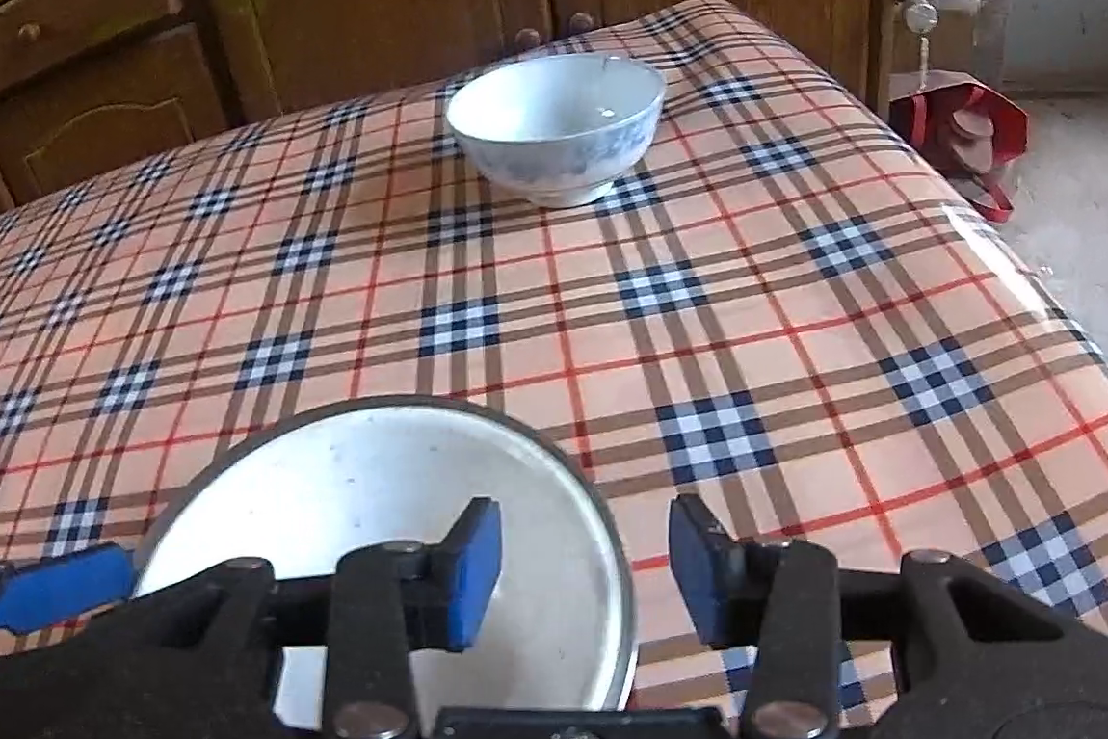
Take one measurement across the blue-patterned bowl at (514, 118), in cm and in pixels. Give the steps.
Actual size ≈ 11.0 cm
Edges: (451, 130), (655, 130)
Size in the image = 655 - 451 = 204 px
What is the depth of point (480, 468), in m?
0.184
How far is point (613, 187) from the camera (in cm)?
43.2
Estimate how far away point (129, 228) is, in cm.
48.3
